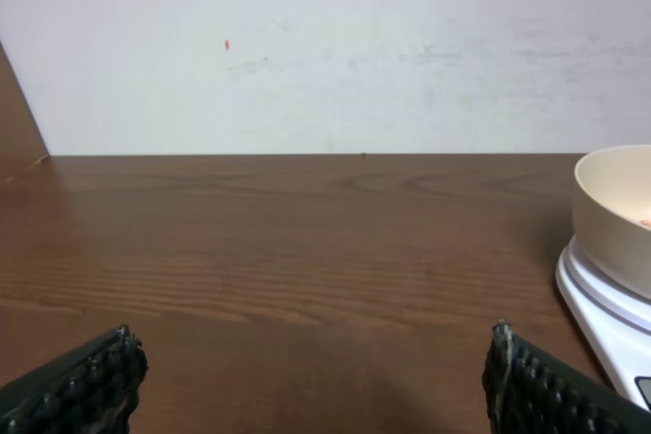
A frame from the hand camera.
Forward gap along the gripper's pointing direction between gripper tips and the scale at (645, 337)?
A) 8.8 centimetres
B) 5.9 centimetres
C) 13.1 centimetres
C) 13.1 centimetres
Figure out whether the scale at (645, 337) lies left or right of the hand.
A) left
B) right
B) right
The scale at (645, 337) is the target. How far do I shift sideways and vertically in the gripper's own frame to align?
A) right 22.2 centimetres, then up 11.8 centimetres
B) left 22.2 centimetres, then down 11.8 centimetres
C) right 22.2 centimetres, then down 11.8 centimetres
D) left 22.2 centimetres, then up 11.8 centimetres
C) right 22.2 centimetres, then down 11.8 centimetres
